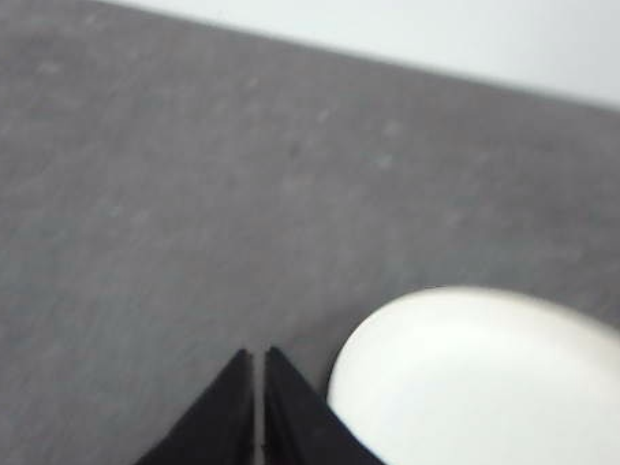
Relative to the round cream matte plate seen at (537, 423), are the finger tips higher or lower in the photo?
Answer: higher
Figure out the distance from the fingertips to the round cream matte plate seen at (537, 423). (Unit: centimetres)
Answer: 23.4 centimeters
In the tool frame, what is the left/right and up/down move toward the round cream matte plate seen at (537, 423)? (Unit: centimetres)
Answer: right 13.3 centimeters / down 12.8 centimeters
